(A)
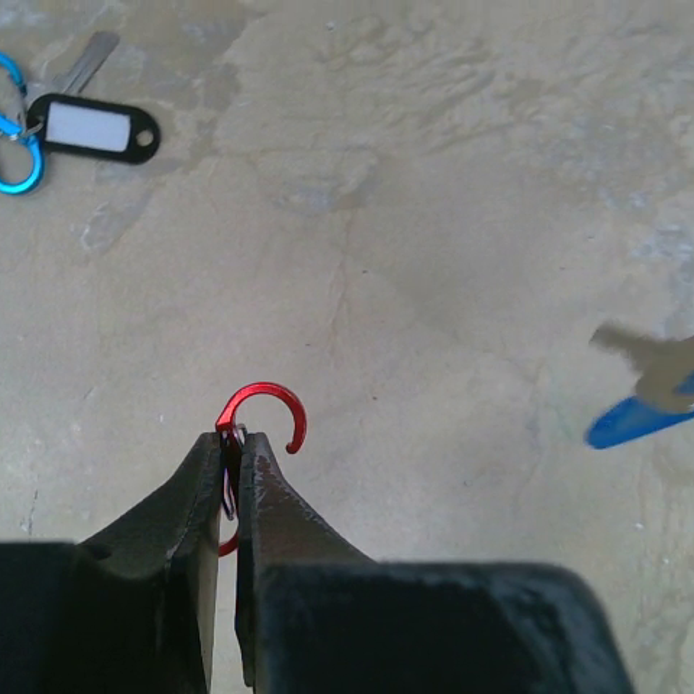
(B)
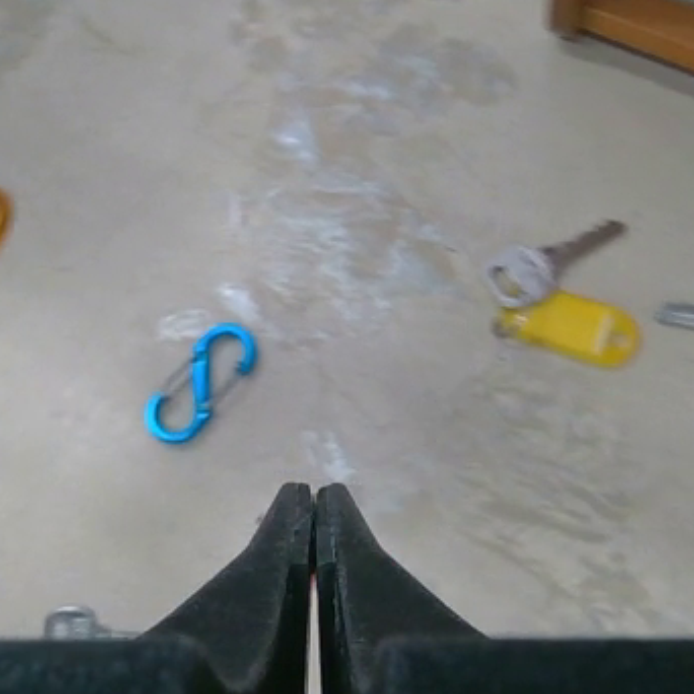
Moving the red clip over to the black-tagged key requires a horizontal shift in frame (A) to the left.
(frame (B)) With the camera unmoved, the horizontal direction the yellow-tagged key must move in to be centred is left.
